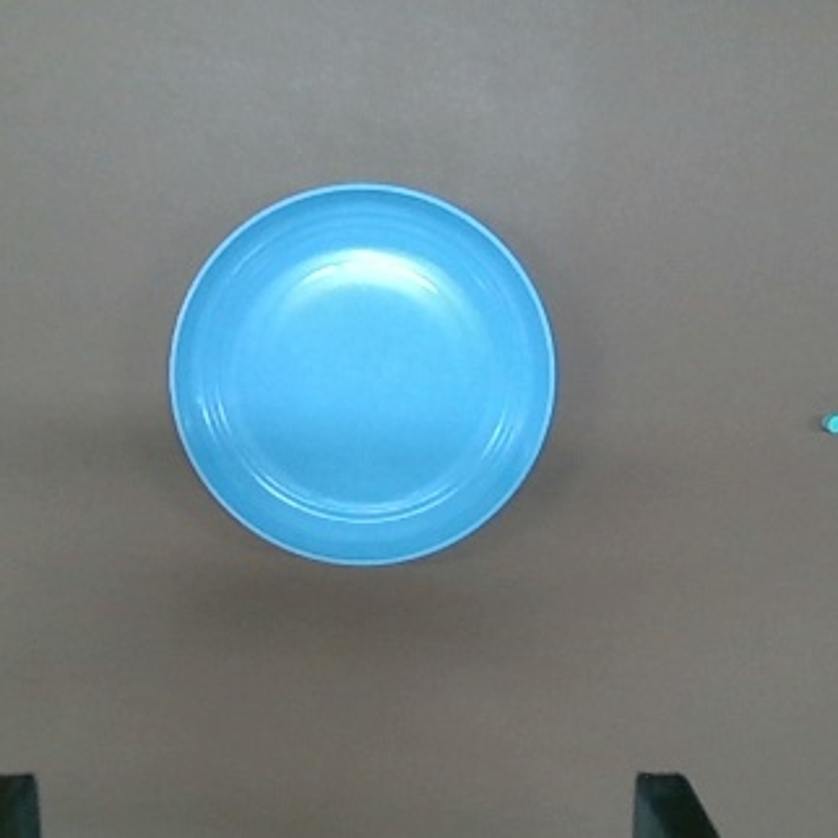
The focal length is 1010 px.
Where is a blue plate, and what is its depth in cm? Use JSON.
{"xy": [365, 373], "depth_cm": 53.6}
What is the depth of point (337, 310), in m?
0.53
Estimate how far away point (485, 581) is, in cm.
56.5
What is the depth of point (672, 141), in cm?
52.8
